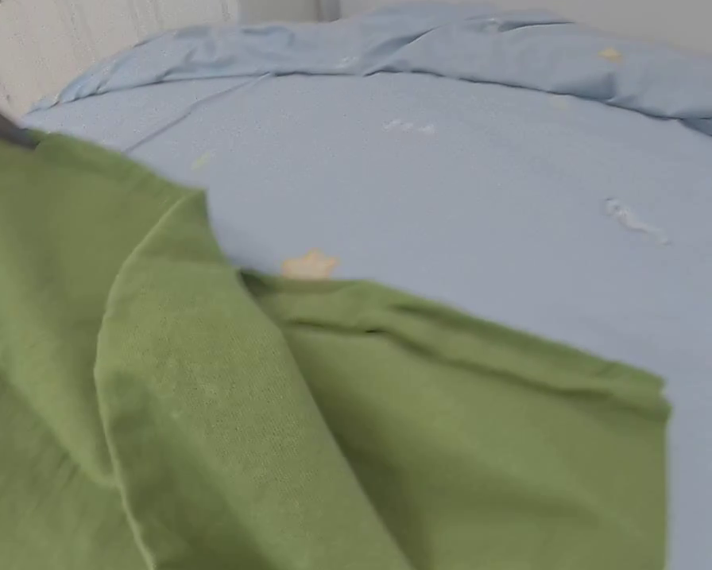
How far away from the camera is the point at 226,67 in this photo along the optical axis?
2.378 feet

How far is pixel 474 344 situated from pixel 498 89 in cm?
49.4

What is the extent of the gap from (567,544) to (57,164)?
382 mm

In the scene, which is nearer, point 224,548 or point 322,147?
point 224,548

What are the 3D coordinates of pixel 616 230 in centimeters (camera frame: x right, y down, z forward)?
(17.9, -4.6, 27.1)

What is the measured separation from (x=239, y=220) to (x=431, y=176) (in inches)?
5.90

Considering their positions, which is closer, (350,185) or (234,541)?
(234,541)

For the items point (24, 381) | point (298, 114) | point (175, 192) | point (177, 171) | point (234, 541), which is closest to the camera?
point (234, 541)

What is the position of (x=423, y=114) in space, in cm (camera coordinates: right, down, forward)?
(7.3, -18.4, 44.8)

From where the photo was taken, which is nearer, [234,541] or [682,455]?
[234,541]

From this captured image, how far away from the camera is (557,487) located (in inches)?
4.51

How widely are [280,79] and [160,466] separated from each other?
658mm

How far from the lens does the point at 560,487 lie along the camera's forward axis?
11.5 centimetres

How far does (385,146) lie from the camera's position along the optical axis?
37.9 cm

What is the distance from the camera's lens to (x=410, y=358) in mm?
155

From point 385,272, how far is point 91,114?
77.1 cm

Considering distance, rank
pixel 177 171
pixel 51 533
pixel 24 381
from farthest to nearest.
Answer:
1. pixel 177 171
2. pixel 24 381
3. pixel 51 533

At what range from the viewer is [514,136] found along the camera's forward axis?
0.398 metres

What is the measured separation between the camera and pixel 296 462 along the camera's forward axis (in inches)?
3.80

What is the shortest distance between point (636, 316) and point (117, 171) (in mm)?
335

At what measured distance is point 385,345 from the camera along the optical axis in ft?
0.517

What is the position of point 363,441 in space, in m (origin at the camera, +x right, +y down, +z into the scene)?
(0.003, 0.051, 0.129)

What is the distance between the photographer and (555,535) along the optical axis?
10.5 cm
